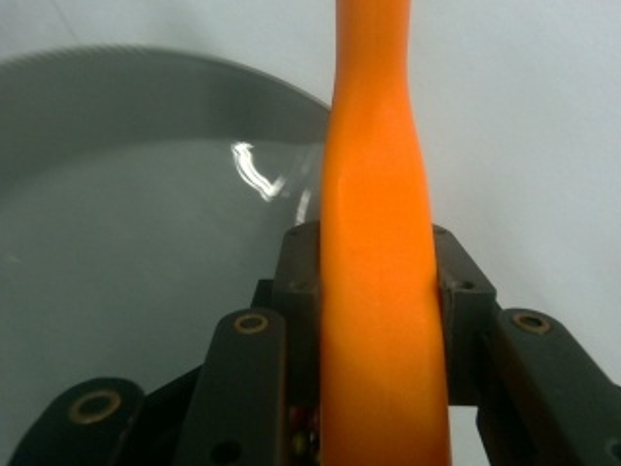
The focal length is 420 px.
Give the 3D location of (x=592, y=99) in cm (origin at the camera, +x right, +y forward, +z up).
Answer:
(12.4, 17.8, 5.8)

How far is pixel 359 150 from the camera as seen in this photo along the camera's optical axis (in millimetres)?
94

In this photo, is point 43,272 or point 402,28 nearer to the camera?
point 402,28

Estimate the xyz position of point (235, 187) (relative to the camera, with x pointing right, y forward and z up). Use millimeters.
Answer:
(-29, 165, 18)

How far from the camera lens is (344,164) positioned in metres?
0.09

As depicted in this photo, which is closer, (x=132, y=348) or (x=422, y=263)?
(x=422, y=263)

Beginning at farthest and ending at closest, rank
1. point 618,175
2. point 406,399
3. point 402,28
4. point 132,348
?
point 618,175, point 132,348, point 402,28, point 406,399

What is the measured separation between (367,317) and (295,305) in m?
0.01

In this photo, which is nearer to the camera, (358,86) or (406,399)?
(406,399)

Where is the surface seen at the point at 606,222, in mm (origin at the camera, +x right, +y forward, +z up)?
(115, 158, 4)

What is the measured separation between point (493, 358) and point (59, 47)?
21.4 cm

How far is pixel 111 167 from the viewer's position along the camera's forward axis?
0.553ft

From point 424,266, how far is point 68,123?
0.14 m

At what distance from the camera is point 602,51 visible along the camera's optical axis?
188 millimetres

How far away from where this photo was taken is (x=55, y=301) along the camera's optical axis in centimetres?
15.0

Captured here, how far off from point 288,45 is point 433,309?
5.99 inches

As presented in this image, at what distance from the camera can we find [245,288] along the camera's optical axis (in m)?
0.15

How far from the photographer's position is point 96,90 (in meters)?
0.15

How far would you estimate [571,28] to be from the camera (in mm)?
193

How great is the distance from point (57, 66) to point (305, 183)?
9.2cm

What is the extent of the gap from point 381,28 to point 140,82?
0.10 metres

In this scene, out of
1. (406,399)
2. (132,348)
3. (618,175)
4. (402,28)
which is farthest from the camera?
(618,175)

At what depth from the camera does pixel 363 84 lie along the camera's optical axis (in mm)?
96
